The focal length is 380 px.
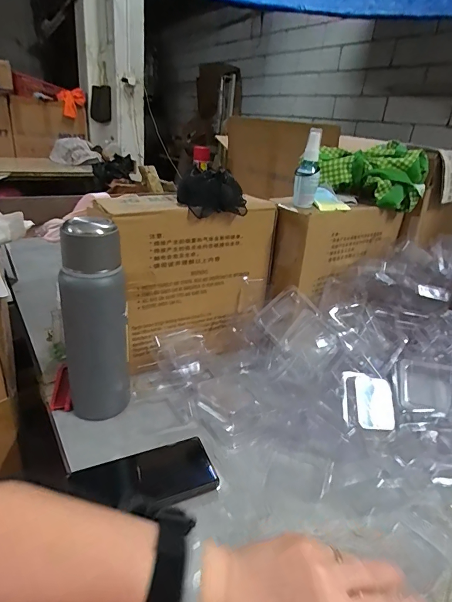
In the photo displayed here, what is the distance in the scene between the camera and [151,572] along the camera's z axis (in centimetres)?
25.0

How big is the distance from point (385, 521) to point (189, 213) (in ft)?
1.534

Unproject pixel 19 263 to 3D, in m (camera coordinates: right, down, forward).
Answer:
(-0.662, -0.121, 1.224)

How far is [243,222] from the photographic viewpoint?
0.626 meters

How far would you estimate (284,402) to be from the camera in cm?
58.3

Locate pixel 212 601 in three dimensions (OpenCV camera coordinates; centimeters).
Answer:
(-0.9, 19.7, 25.1)

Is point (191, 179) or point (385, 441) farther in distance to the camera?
point (191, 179)

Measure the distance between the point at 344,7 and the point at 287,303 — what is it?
2.082 m

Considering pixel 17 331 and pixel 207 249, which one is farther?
pixel 17 331

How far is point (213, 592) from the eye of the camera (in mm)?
254

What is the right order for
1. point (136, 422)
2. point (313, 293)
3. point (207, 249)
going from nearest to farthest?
point (136, 422) → point (207, 249) → point (313, 293)

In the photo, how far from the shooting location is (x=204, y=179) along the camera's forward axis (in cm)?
56.4

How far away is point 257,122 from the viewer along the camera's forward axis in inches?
61.08

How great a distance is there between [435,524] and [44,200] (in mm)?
1507

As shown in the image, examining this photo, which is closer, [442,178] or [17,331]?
[442,178]

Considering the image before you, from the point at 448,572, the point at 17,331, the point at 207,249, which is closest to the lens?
the point at 448,572

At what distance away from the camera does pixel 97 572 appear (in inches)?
9.46

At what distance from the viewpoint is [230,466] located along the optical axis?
0.490 m

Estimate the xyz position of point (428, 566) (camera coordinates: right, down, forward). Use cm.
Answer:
(20.7, 27.1, 39.1)

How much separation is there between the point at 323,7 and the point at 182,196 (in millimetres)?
2100

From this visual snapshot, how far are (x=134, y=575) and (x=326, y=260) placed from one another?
1.836 feet

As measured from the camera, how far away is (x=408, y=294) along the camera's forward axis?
712 millimetres

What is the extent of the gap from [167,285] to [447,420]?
449 millimetres
